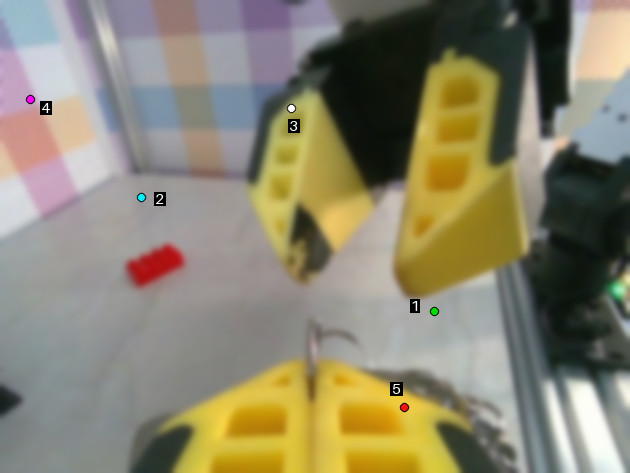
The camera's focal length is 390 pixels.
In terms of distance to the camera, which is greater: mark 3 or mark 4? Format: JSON {"result": "mark 4"}
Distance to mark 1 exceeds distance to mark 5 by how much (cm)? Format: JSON {"result_cm": 33.4}
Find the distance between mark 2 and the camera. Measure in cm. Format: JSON {"result_cm": 70.3}
